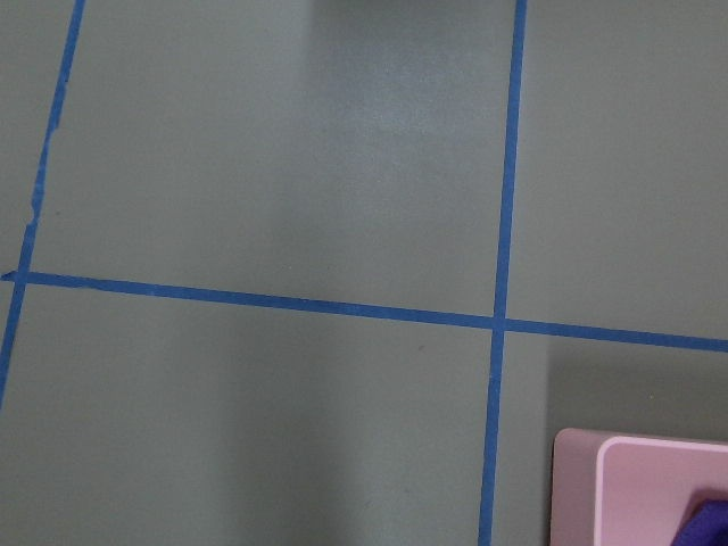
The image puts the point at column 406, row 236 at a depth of 446 mm.
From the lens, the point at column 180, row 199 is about 451 mm away.
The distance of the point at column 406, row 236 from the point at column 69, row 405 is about 308 mm.
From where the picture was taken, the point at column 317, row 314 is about 436 mm away.
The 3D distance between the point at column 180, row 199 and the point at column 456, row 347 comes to 265 mm.
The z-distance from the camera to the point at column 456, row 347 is 432 mm.
